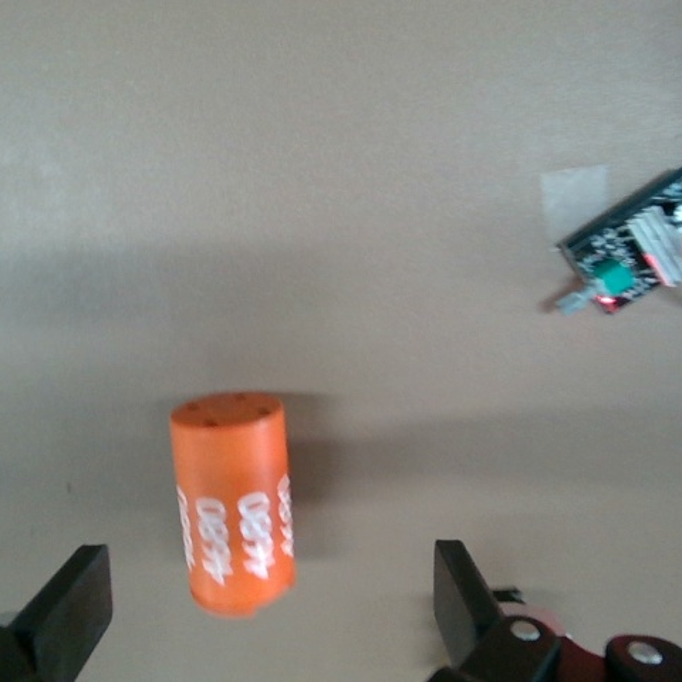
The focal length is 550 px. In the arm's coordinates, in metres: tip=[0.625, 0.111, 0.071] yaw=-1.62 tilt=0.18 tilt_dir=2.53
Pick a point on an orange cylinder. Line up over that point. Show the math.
Orange cylinder: pixel (230, 465)
Spot straight below the gripper: (304, 442)
Gap right in the picture ~ -0.023 m
Gap up in the picture ~ 0.008 m, ignoring height (the point only appears below the landing spot because of the viewpoint)
Picture right, in the arm's axes = (cos(yaw), sin(yaw)) = (cos(-1.62), sin(-1.62)) = (-0.049, -0.999)
Picture up, in the arm's axes = (-sin(yaw), cos(yaw)) = (0.999, -0.049)
Move = gap right * picture right + gap up * picture up = -0.023 * (-0.049, -0.999) + 0.008 * (0.999, -0.049) = (0.009, 0.023) m
New position = tip + move = (0.625, 0.111) + (0.009, 0.023) = (0.634, 0.134) m
Length of the move = sqrt(0.009**2 + 0.023**2) = 0.025 m
Lined up already (within 0.02 m)? 0.025 >= 0.02, so no
